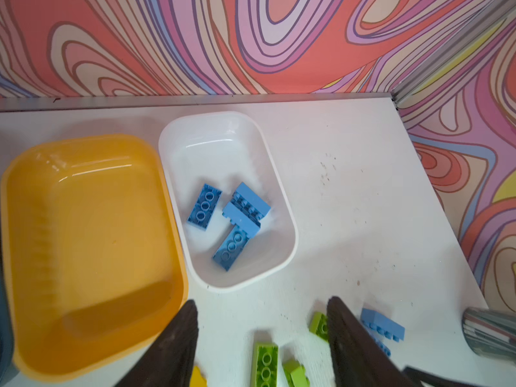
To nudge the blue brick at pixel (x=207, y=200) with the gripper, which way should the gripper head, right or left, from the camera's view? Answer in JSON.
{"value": "left"}
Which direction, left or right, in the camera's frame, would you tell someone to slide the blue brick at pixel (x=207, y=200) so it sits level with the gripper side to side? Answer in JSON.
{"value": "right"}
